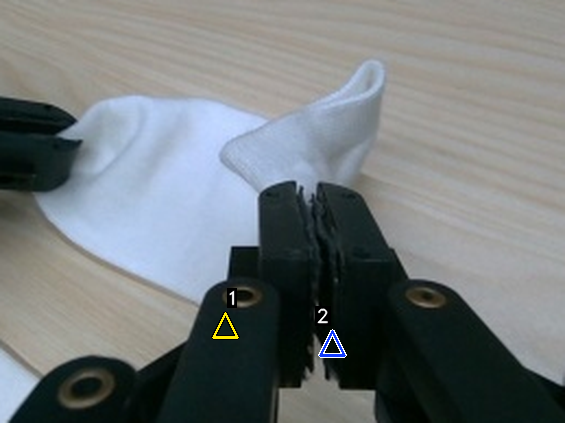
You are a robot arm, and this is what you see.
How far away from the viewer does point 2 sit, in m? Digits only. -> 0.079
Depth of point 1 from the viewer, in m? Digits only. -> 0.064
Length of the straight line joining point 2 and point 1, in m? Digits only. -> 0.023
